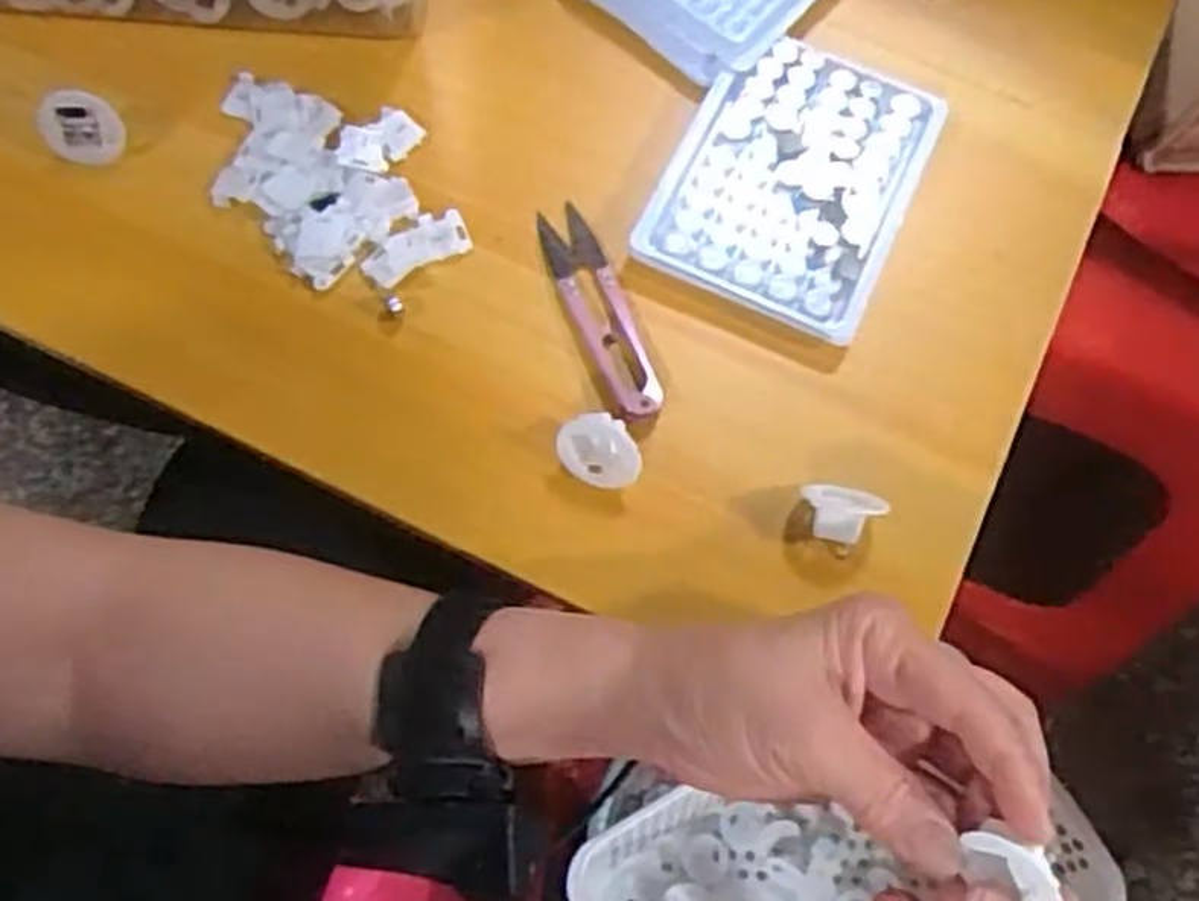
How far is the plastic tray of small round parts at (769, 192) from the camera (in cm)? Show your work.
Endpoints: (836, 56), (732, 301)
True span: about 11.3 cm
Apparent span = sqrt((836 - 732)^2 + (301 - 56)^2) = 266 px
Focal length: about 1110 px
Depth = focal length * true span / apparent span = 1110 * 11.3 / 266 = 47.2 cm
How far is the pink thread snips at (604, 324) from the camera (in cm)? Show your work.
Endpoints: (564, 206), (654, 417)
True span: about 9.2 cm
Apparent span = sqrt((654 - 564)^2 + (417 - 206)^2) = 229 px
Depth = focal length * true span / apparent span = 1110 * 9.2 / 229 = 44.6 cm
